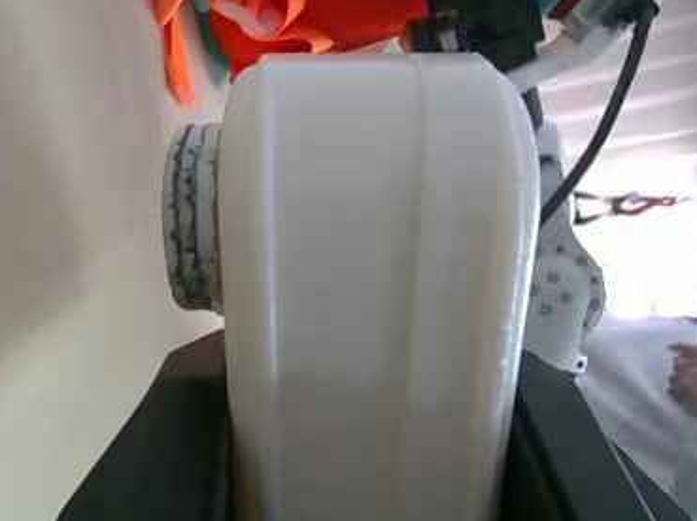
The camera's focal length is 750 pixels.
From where the picture was taken, the point at (405, 252) is about six centimetres away.
A straight line from the point at (484, 493) to the point at (410, 401) would be one centimetre long.
The camera's distance to the box located at (369, 316) comes out to six centimetres.
The camera's distance to the point at (308, 167) comes out to six centimetres.
A string stretched from the point at (265, 310) to the box located at (369, 316) would measure one centimetre.
In camera coordinates, the point at (410, 401) has a depth of six centimetres.
Taking depth into account, the point at (308, 167) and the point at (340, 284) are one centimetre apart.
